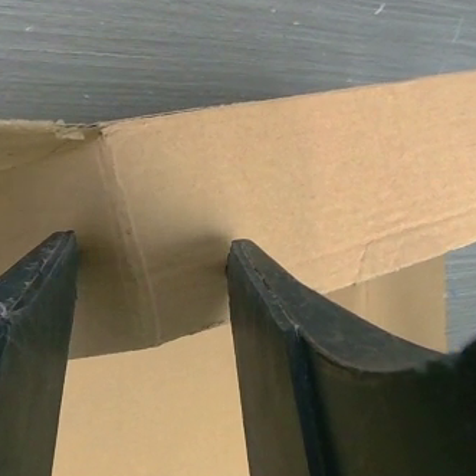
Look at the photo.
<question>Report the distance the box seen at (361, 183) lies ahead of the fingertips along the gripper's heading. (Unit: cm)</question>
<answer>2.6 centimeters</answer>
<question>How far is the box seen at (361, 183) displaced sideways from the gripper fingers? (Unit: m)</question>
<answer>0.064 meters right</answer>
